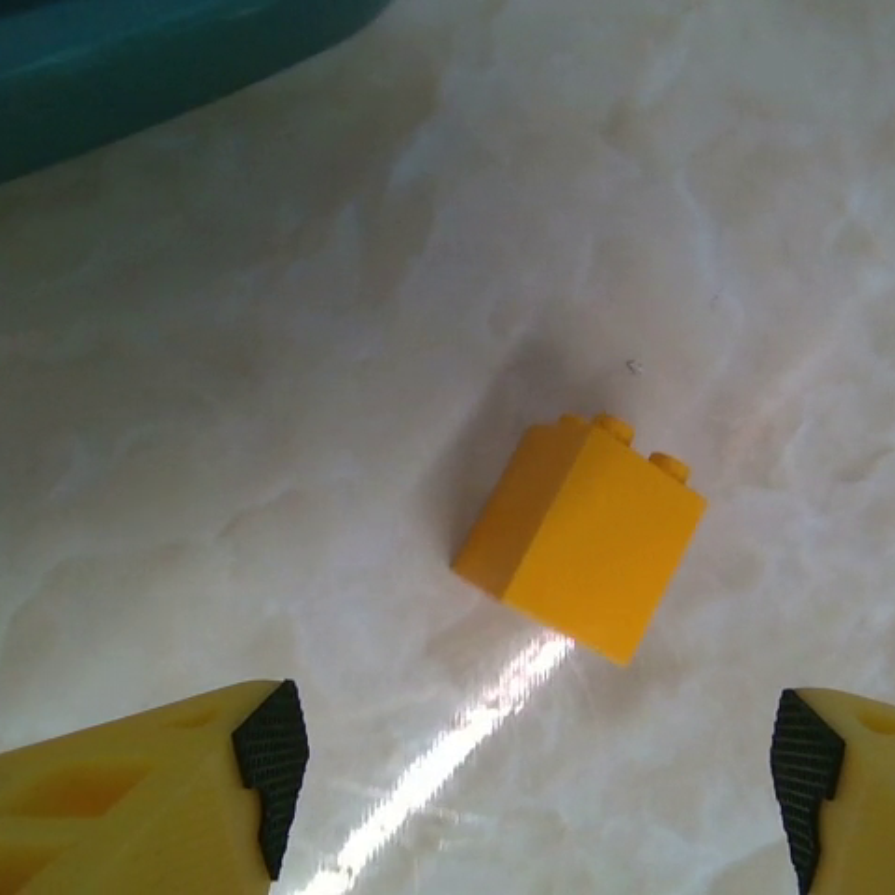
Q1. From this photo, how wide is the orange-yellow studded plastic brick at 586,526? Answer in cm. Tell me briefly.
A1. Probably around 4.2 centimetres.

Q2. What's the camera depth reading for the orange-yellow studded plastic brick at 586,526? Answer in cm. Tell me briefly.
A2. Depth: 14.1 centimetres.

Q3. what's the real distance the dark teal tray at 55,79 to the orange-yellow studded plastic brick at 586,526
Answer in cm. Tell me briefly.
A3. Just about 10.4 centimetres.

